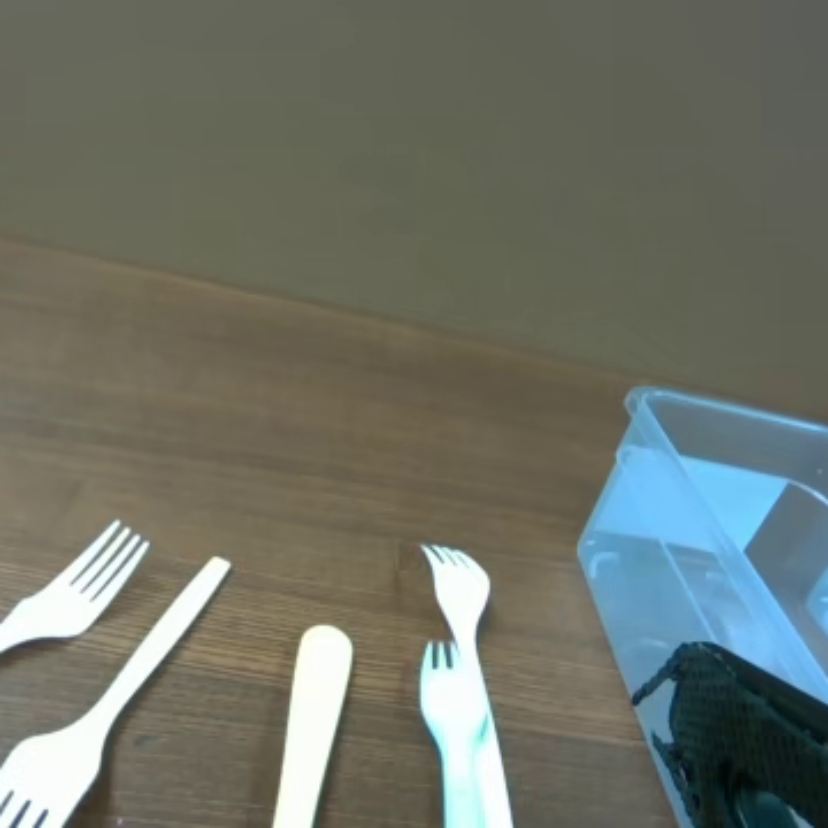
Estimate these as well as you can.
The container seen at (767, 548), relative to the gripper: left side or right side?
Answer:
right
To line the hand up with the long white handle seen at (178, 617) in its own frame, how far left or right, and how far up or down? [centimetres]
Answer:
6.0 to the left; 14.1 down
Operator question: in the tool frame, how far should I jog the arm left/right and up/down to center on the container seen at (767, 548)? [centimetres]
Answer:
25.0 to the right; 17.7 down
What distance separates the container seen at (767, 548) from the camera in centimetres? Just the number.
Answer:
41.5
